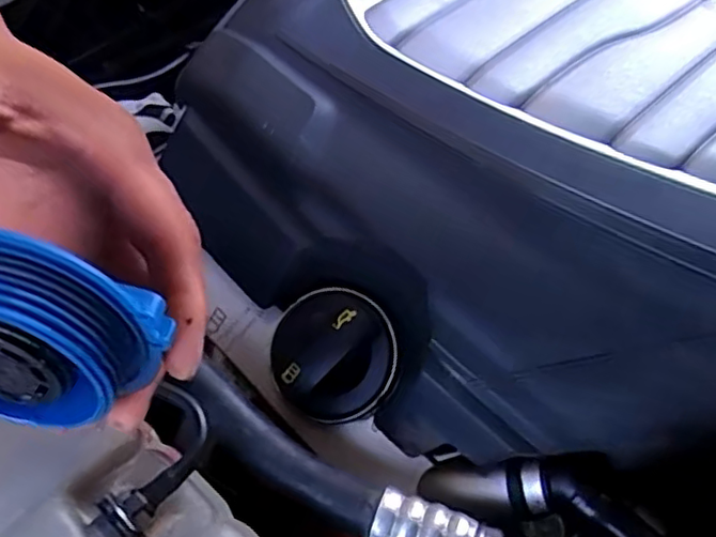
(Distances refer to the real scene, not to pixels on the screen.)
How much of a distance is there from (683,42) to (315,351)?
0.983 feet

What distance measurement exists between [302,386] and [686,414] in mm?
188

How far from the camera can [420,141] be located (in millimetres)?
363

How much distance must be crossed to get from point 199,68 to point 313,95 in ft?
0.252

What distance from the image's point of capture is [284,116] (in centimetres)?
38.4

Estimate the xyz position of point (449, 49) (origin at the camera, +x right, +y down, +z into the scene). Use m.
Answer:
(0.055, -0.132, 0.403)

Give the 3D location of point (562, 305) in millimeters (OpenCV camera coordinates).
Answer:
(99, 18, 324)

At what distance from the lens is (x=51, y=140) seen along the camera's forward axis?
0.677 feet

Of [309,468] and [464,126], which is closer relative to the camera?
[309,468]

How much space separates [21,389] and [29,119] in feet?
0.268

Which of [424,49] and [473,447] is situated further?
[424,49]

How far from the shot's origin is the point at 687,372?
0.980ft

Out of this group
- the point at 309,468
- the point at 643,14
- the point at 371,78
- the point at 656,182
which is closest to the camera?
the point at 309,468

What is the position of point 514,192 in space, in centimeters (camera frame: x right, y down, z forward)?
(8.1, -4.0, 34.5)

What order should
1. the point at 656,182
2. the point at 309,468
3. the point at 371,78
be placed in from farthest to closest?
the point at 371,78, the point at 656,182, the point at 309,468

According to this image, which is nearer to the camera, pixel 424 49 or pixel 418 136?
pixel 418 136

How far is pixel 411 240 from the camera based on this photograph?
35.0 centimetres

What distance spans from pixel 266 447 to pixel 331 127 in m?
0.177

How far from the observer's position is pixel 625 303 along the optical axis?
0.314 meters

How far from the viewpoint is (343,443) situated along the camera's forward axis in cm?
35.9

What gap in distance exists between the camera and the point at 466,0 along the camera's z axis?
43.5cm

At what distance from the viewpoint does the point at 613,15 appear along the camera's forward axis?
43.0 centimetres

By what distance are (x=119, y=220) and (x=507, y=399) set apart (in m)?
0.195
